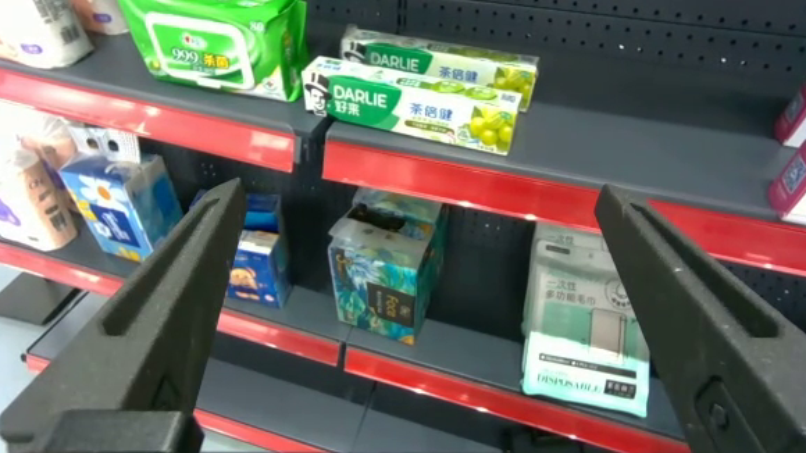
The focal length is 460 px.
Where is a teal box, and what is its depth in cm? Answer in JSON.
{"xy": [120, 191], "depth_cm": 67.7}
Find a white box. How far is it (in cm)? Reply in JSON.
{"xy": [802, 189], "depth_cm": 36.4}
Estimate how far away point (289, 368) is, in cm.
100.1
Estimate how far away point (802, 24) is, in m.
0.520
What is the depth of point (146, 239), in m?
0.732
